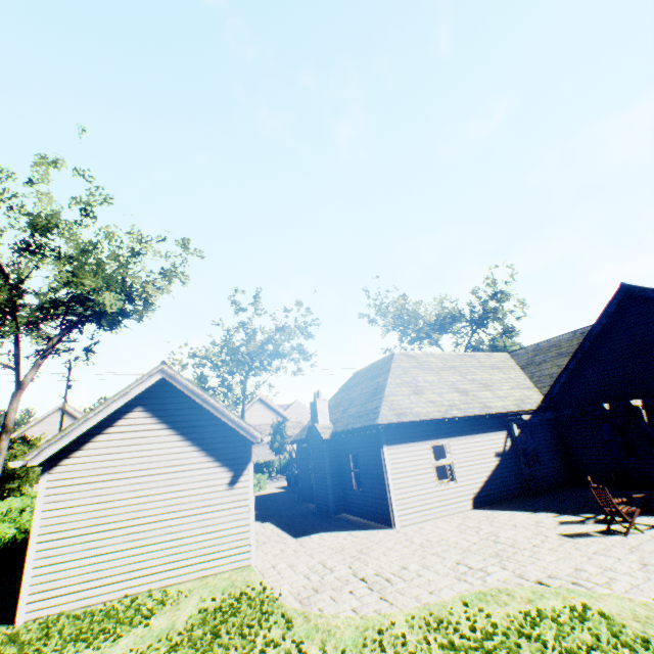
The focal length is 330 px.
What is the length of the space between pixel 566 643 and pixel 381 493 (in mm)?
7856

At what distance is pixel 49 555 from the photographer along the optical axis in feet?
25.4

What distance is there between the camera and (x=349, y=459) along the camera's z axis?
1459cm

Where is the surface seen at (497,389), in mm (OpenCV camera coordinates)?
(8862, 3273, 17031)

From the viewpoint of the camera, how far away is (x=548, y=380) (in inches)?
706

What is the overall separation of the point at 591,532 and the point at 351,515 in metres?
8.43

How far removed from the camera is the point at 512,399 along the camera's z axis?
16203 millimetres

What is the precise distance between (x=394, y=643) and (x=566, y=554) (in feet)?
17.0

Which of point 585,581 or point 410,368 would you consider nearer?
point 585,581

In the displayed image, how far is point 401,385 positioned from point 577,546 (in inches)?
334

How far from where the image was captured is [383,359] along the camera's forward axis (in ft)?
68.6

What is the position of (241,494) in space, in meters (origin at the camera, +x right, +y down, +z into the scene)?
(-2.54, 4.97, 9.73)

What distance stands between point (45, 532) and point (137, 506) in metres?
1.92

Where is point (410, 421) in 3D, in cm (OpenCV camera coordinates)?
(322, 366, 1266)

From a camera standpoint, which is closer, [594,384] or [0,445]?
[594,384]

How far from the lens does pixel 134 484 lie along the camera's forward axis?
8820mm

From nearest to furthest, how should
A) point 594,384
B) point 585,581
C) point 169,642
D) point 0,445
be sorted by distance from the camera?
1. point 169,642
2. point 585,581
3. point 594,384
4. point 0,445

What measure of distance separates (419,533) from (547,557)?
3.76 metres

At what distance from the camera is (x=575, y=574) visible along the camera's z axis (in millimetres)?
6430

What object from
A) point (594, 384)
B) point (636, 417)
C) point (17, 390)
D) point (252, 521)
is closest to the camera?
point (252, 521)

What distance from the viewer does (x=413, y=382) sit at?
16.2 meters

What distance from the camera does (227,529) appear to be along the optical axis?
365 inches

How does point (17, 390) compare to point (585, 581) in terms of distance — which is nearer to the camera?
point (585, 581)
